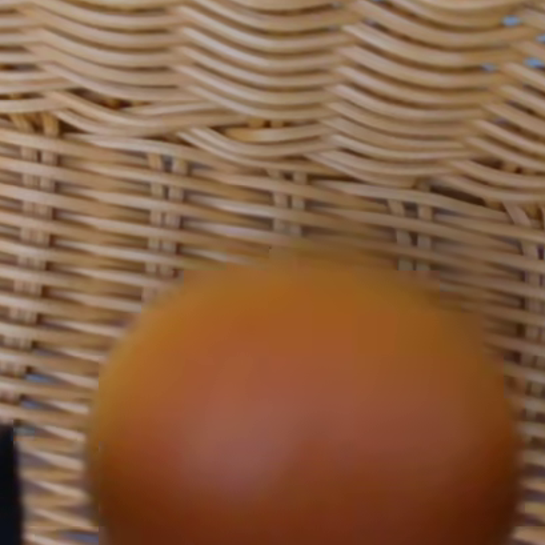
Q1. Check the distance from my fingertips to the tan basket located at (89, 115).
A1. The gap is 0.072 m.

